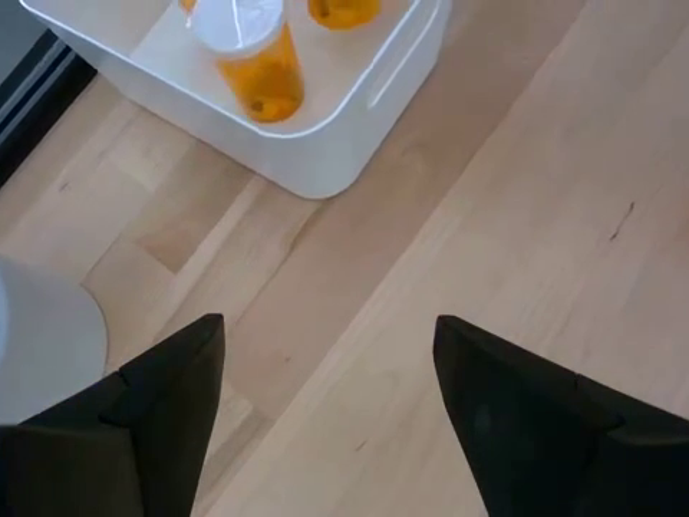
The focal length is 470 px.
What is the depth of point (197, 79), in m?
0.296
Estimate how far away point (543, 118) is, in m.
0.245
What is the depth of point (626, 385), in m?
0.203
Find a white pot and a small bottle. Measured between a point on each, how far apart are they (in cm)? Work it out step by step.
White pot: pixel (46, 356), depth ~ 21.2 cm
Small bottle: pixel (241, 29), depth ~ 21.4 cm
Gap in the image plane ~ 17.5 cm
Depth gap = 21.4 - 21.2 = 0.2 cm
Total distance = sqrt(gap in the image plane**2 + depth gap**2) = sqrt(17.5**2 + 0.2**2) = 17.5 cm
